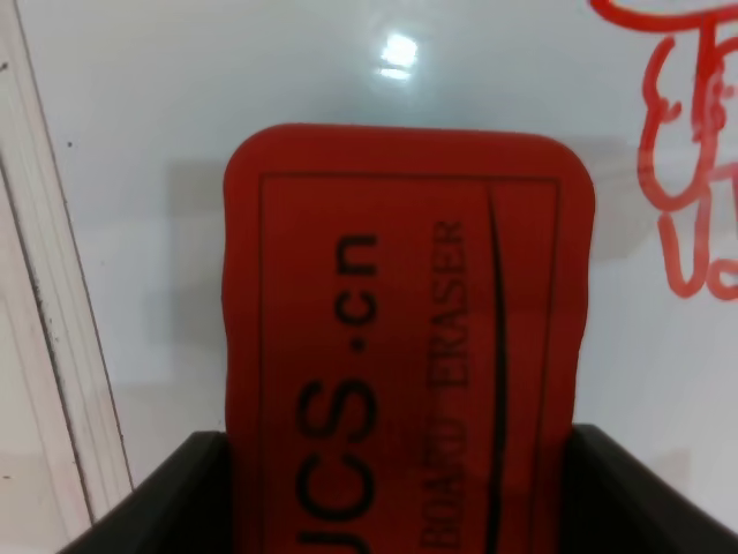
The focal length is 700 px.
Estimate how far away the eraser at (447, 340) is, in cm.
11.1
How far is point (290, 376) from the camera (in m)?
0.112
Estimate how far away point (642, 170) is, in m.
0.154
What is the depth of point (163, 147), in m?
0.148
